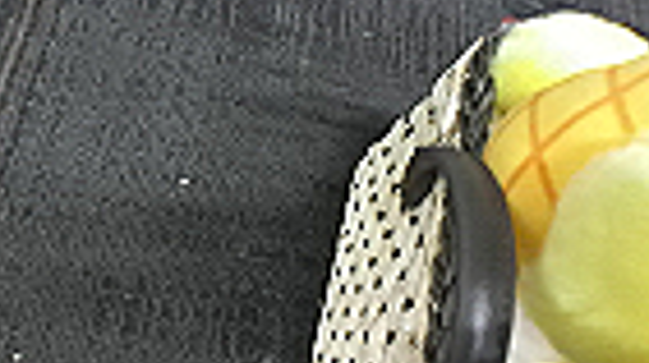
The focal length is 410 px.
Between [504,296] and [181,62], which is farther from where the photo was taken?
[181,62]

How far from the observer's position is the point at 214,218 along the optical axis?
0.30 meters

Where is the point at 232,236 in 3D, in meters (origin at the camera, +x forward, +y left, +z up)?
(0.302, 0.068, -0.041)

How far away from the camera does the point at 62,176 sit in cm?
28.2

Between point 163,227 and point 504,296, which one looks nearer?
point 504,296

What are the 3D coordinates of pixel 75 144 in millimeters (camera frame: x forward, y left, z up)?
(292, 176, 26)

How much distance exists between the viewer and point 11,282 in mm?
252

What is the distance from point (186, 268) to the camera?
11.21 inches

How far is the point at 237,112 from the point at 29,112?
0.474ft

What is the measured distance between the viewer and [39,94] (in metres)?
0.30

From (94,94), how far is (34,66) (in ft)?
0.15

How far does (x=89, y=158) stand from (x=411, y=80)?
0.931ft

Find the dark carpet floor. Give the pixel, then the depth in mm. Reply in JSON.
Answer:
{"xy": [112, 186], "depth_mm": 290}

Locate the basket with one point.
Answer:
[384, 264]

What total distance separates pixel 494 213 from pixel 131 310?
9.60 inches

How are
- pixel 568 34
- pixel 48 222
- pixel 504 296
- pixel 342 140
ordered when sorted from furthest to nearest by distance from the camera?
pixel 342 140, pixel 48 222, pixel 568 34, pixel 504 296

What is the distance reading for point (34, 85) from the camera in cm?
29.7

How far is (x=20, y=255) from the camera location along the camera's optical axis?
0.26 meters

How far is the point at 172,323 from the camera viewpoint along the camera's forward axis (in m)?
0.27
